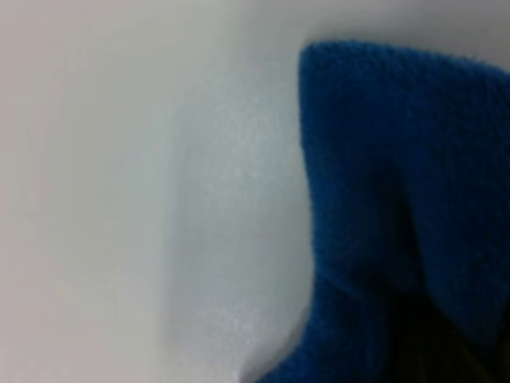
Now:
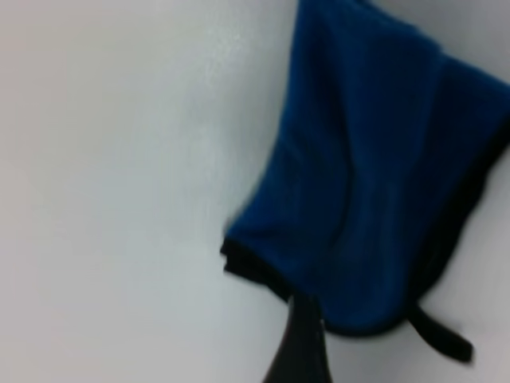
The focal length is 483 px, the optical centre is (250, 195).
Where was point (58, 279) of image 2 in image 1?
out of view
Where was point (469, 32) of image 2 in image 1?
out of view
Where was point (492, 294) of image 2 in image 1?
out of view
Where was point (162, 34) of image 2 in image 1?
out of view
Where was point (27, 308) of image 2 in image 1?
out of view
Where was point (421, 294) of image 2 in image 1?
out of view
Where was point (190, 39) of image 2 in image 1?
out of view
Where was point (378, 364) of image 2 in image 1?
out of view
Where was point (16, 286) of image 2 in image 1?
out of view
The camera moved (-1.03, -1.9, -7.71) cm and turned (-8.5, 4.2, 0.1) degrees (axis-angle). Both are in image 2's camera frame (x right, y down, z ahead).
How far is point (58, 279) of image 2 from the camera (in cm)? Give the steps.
Match in image 1: out of view, so can't triangulate
Depth by eye ≈ 21.3 cm
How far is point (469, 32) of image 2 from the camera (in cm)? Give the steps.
Match in image 1: out of view, so can't triangulate
Depth by eye ≈ 18.1 cm
